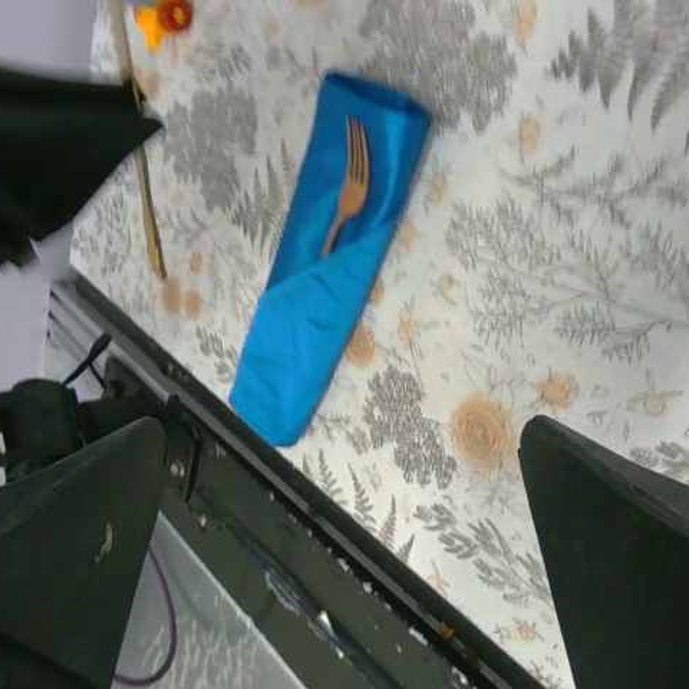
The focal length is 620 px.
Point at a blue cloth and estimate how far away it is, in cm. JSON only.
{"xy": [316, 290], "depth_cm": 41.0}
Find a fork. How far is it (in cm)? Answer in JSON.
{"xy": [355, 190], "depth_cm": 39.2}
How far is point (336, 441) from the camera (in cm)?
44.1
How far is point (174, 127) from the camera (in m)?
0.571
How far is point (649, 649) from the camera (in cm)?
8.6
